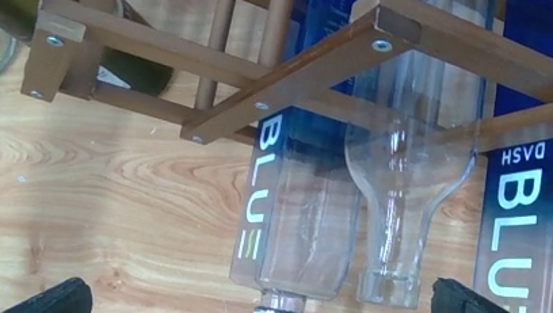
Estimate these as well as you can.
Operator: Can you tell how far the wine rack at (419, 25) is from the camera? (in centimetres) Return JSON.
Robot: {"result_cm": 21.6}
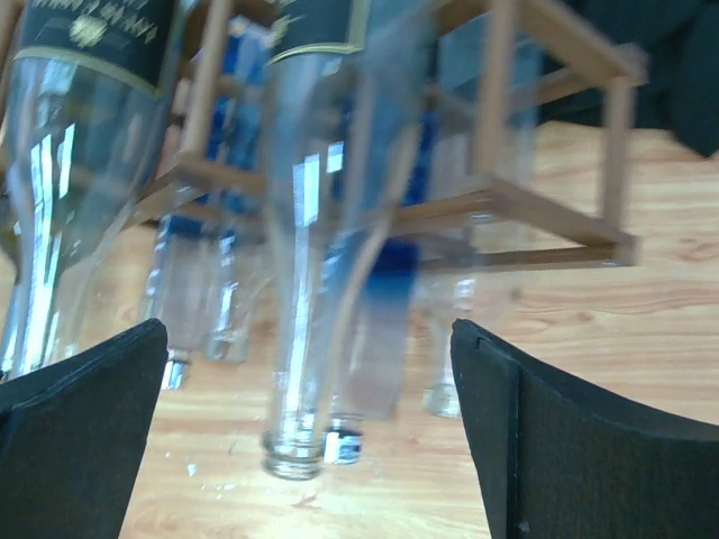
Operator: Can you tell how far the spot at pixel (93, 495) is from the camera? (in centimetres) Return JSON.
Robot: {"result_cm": 9.9}
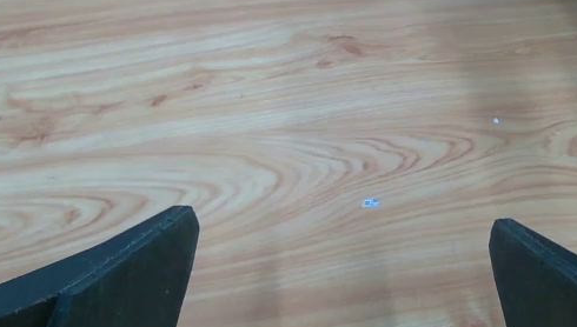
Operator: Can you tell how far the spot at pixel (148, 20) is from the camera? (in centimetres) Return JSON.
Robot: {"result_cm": 33.6}
